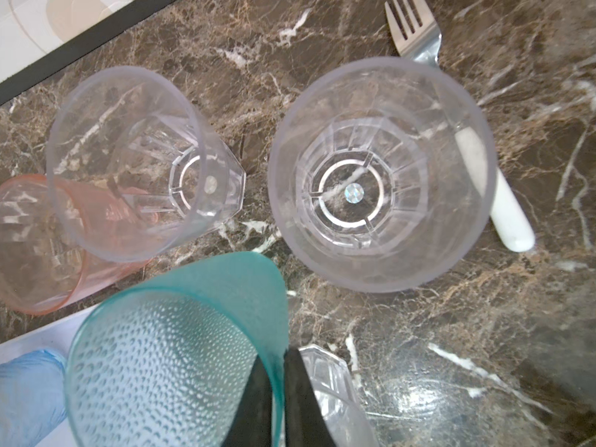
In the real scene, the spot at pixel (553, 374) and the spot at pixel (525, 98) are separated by 6.8 in, point to point.
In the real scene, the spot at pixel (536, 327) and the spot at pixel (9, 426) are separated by 14.5 in, point to point.
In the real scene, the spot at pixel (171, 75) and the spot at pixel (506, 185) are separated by 10.0 in, point to point.
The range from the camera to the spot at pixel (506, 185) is 6.6 in.
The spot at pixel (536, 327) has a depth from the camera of 7.1 in.
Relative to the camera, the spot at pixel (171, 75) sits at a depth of 7.8 in.
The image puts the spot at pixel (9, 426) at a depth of 6.3 in.
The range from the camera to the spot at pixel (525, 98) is 6.9 in.
